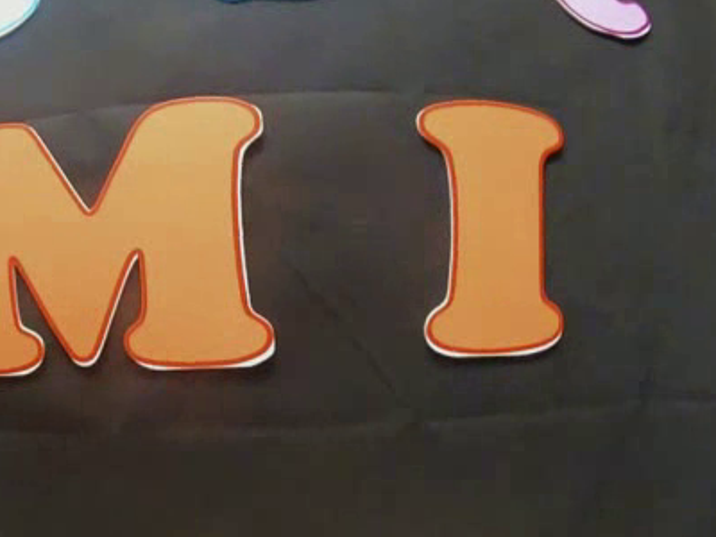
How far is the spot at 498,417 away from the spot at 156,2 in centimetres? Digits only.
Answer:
65.4
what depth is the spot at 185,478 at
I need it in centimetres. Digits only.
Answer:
54.9
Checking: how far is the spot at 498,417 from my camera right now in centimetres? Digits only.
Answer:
62.1
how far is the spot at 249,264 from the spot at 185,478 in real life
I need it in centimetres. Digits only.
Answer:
26.9
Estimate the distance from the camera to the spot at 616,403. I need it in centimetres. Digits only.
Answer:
65.5
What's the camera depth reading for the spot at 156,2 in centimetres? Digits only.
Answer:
56.1
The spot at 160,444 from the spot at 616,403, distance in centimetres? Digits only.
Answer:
55.1
